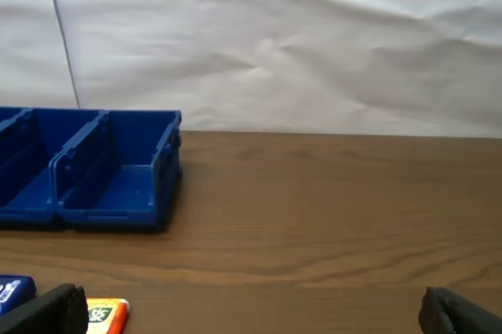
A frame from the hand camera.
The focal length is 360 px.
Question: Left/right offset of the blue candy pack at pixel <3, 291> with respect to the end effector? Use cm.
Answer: left by 19.6

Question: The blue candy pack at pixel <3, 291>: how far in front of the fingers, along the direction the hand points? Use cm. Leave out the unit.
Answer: 12.2

